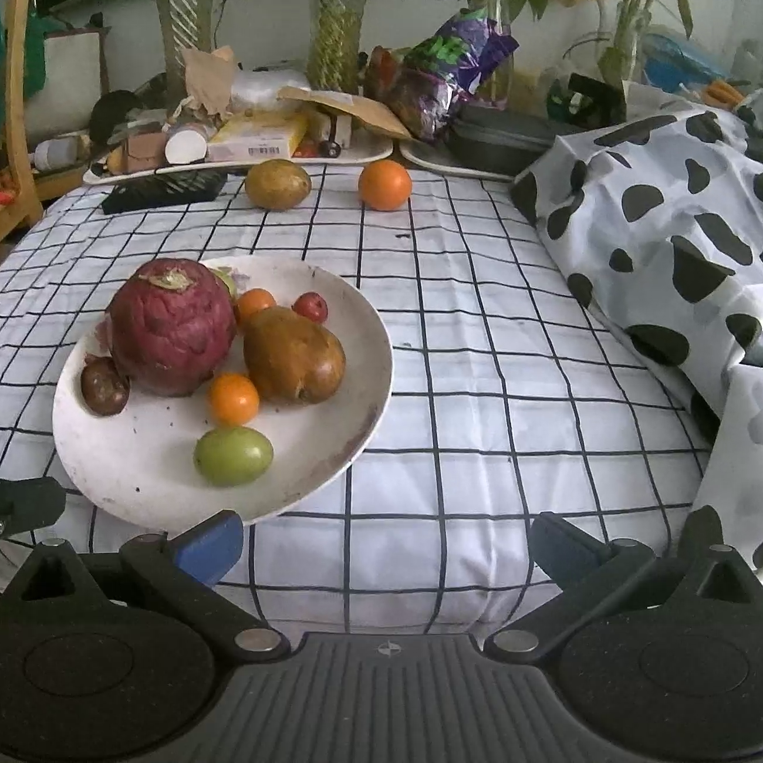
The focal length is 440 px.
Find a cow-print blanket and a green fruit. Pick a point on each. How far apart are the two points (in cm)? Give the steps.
Cow-print blanket: pixel (711, 234), depth: about 30.6 cm
Green fruit: pixel (232, 456), depth: about 19.8 cm
Gap in the image plane: about 41.9 cm
Depth gap = 30.6 - 19.8 = 10.8 cm
Distance = sqrt(gap in the image plane^2 + depth gap^2) = sqrt(41.9^2 + 10.8^2) = 43.3 cm
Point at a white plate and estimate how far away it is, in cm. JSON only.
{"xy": [131, 459], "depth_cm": 21.2}
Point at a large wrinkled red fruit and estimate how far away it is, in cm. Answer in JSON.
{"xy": [170, 318], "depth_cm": 19.9}
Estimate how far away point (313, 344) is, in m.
0.224
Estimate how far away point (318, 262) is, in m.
0.344
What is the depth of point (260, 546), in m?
0.201
